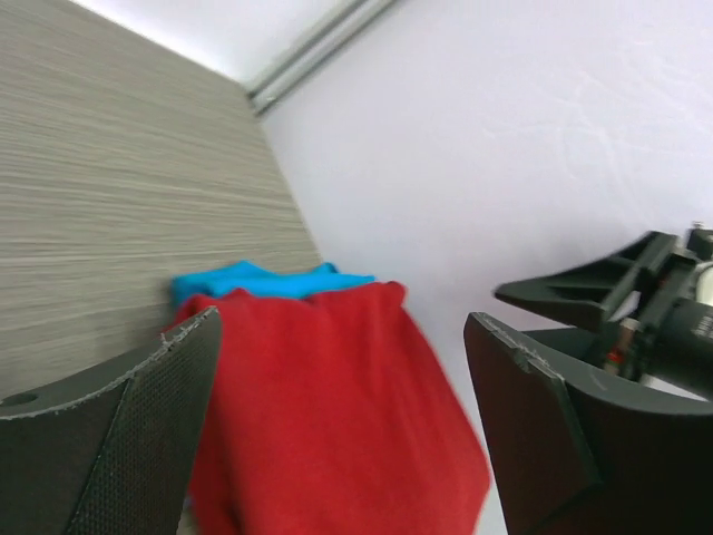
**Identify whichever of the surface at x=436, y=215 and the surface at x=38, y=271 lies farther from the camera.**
the surface at x=436, y=215

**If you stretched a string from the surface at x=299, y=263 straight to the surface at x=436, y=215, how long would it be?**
14.0 cm

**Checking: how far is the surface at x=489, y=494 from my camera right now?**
39.4 cm

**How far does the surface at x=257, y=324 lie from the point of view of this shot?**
21.9 cm

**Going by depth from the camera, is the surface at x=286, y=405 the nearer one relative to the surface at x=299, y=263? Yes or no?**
yes

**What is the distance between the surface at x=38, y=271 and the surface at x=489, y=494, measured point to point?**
38.8 cm

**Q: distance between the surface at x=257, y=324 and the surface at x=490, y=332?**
12.7 cm

